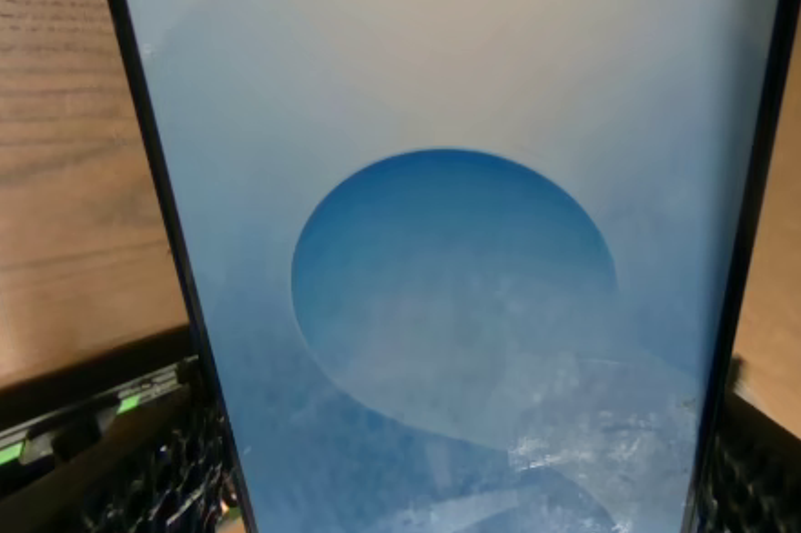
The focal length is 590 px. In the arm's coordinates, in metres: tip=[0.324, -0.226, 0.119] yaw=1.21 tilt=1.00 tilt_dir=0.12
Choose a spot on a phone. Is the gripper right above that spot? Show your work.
Phone: pixel (456, 73)
Where the gripper would land: (460, 421)
Error right in the picture ≈ 0.023 m
Error up in the picture ≈ 0.040 m
Picture right, in the arm's axes = (cos(yaw), sin(yaw)) = (cos(1.21), sin(1.21)) = (0.353, 0.936)
Picture up, in the arm's axes = (-sin(yaw), cos(yaw)) = (-0.936, 0.353)
Move = error right × picture right + error up × picture up = 0.023 × (0.353, 0.936) + 0.040 × (-0.936, 0.353) = (-0.029, 0.036) m
New position = tip + move = (0.324, -0.226) + (-0.029, 0.036) = (0.295, -0.190) m
Length of the move = √((-0.029)² + 0.036²) = 0.046 m
Lined up (within 0.02 m)? 0.046 ≥ 0.02, so no
